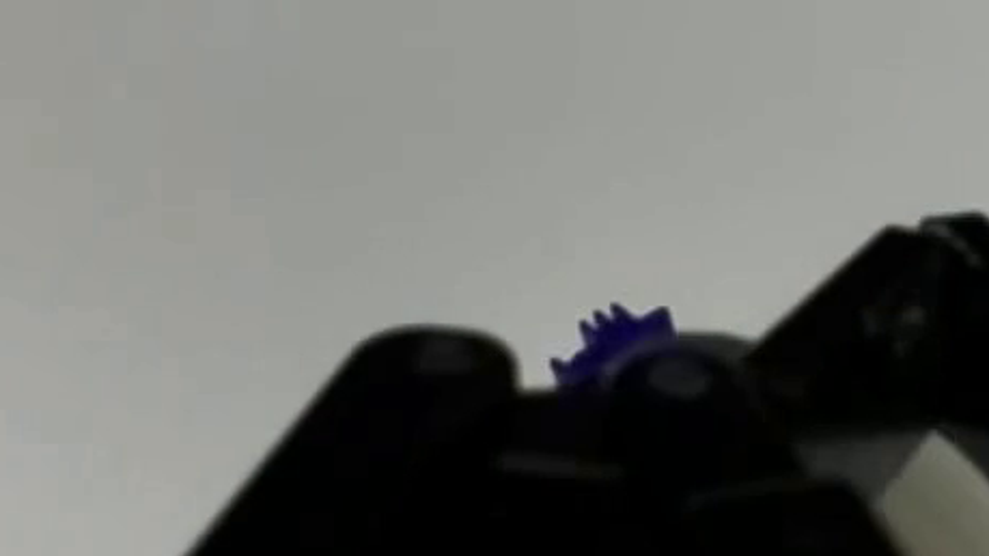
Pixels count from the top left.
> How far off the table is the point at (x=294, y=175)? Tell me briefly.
Its height is 0.000 metres.
